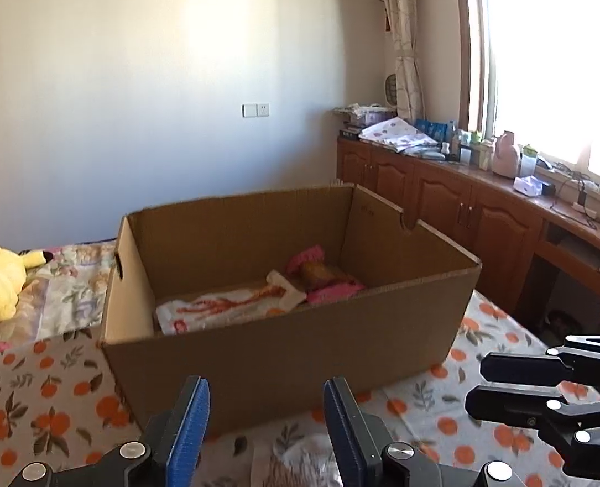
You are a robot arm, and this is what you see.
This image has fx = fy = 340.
[request] Can you tell how far the surface at (x=280, y=182) is from the camera, in m?
[reply] about 2.21 meters
[request] Depth of the surface at (x=355, y=95) from the viewer, in m?
[reply] about 2.18 meters
[request] How far off is the surface at (x=523, y=180) from whoever took this picture, in m?
[reply] about 1.18 meters
[request] distance from camera to the surface at (x=150, y=225), in m?
[reply] about 0.37 meters
